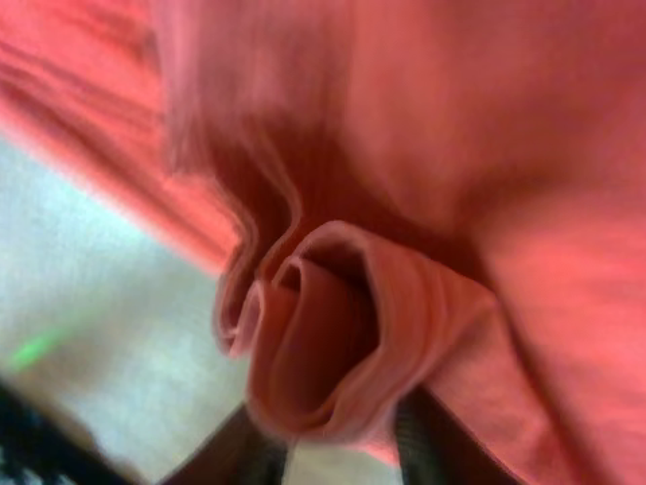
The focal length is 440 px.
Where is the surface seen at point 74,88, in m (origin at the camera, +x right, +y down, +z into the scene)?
(-0.083, -0.051, 0.148)

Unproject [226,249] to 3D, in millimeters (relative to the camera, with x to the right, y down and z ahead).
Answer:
(-33, 3, 151)

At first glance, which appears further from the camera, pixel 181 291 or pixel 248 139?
pixel 181 291

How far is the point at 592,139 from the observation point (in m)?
0.09

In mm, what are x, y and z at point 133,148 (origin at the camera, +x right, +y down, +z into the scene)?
(-63, -31, 149)

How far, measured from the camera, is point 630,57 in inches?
3.01

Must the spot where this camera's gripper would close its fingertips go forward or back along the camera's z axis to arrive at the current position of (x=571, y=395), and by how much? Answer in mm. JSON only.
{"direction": "forward", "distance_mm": 20}

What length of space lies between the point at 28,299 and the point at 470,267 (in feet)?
0.81

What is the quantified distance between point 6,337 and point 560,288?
32.8 cm

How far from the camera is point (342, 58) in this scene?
0.10 meters

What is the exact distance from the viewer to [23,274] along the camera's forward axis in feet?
0.79

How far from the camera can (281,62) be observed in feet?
0.34

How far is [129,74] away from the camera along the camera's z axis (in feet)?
0.43

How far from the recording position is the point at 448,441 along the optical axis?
6.4cm

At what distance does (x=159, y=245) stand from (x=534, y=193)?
0.14 m

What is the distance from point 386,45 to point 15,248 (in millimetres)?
227

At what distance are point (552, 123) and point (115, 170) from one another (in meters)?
0.14

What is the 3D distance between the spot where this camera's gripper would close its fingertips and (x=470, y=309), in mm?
37

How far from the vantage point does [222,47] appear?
105 millimetres

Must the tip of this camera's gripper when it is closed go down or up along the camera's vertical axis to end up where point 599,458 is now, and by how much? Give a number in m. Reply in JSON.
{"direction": "down", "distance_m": 0.027}

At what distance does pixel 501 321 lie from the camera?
11.0cm

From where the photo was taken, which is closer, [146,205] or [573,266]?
[573,266]

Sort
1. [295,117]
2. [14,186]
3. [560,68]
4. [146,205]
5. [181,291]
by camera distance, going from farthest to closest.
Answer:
[14,186]
[181,291]
[146,205]
[295,117]
[560,68]

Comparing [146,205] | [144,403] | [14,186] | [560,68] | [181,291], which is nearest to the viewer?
[560,68]

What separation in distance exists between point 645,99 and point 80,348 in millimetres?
274

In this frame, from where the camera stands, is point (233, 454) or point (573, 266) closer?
point (233, 454)

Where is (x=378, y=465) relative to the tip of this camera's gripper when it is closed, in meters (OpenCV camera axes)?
(0.019, 0.054, 0.078)
